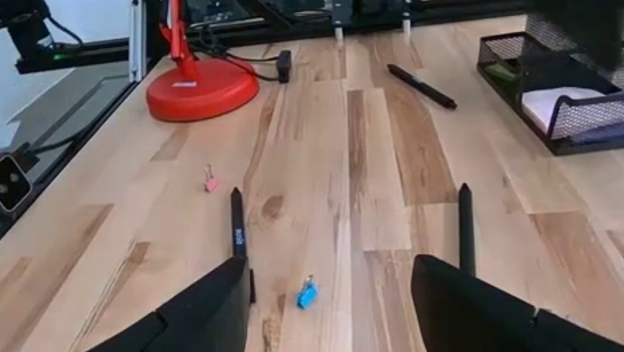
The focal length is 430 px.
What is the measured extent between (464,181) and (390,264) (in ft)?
0.38

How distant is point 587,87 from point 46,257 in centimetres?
54.1

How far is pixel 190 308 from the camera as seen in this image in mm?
72

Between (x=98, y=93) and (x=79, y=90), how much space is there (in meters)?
0.13

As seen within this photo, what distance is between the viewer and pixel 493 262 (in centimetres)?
29.6

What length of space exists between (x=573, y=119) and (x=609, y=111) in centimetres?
3.3

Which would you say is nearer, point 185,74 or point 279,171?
point 279,171

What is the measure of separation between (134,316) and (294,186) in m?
0.17

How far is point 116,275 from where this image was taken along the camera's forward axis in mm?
327

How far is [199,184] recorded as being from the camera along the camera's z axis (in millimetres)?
418

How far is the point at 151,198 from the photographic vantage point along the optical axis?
406 millimetres

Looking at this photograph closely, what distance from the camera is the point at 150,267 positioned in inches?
13.03

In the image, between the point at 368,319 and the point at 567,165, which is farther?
the point at 567,165

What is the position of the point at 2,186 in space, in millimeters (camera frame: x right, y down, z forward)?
(-287, 10, 388)

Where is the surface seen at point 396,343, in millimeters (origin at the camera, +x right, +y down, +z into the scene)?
(50, 100, 254)

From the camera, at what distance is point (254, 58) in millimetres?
686

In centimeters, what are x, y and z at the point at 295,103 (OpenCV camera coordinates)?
(-2.0, -8.8, 53.6)

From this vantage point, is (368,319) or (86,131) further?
(86,131)

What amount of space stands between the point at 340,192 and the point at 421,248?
0.10 meters

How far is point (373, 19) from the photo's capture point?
70.9cm

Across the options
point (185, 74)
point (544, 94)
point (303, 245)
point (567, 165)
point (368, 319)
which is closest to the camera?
point (368, 319)

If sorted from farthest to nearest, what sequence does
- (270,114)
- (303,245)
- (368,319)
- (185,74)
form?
(185,74) > (270,114) > (303,245) > (368,319)

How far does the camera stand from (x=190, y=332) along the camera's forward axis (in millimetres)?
63
